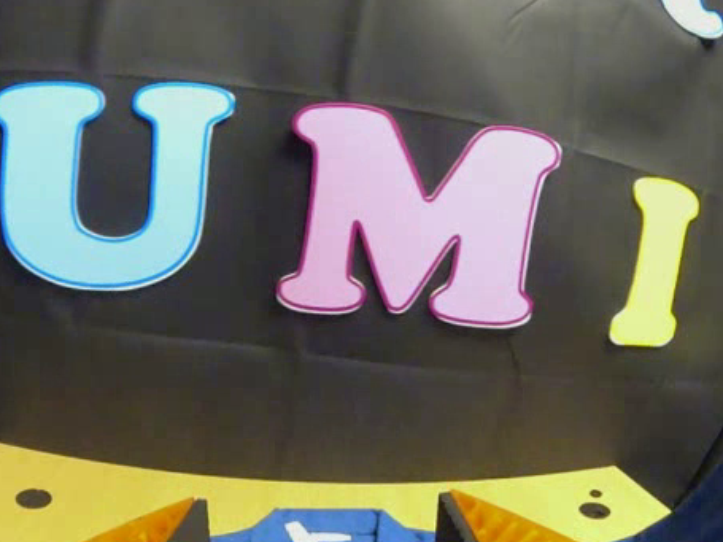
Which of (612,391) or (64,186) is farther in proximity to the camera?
(612,391)

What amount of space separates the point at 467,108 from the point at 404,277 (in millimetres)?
279

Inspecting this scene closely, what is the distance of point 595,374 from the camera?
76.5 centimetres

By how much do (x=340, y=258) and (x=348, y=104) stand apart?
232 millimetres

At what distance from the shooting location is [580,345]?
74.9 centimetres

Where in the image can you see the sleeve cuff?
(717,504)

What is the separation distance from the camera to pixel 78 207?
59.8cm

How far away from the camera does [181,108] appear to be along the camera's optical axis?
1.968ft

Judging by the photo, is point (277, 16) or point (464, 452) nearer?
point (277, 16)

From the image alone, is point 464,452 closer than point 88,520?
No

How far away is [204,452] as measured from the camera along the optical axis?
70.1 centimetres

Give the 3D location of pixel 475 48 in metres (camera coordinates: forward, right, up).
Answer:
(0.646, 0.168, 0.357)

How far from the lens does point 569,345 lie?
29.34 inches

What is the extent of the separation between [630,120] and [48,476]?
43.69 inches

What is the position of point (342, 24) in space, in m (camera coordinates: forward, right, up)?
(0.614, -0.019, 0.379)

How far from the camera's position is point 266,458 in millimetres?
717

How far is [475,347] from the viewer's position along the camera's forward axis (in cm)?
72.2

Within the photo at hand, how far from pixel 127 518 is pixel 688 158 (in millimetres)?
1087
